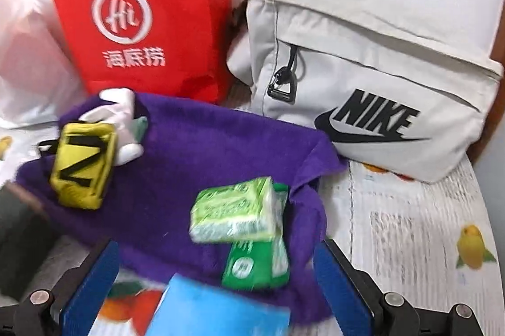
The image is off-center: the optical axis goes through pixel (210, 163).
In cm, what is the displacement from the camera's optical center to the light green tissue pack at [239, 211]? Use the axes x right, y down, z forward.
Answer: (1.9, 3.7, 22.8)
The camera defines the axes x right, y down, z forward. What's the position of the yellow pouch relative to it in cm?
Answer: (-15.5, -2.4, 29.8)
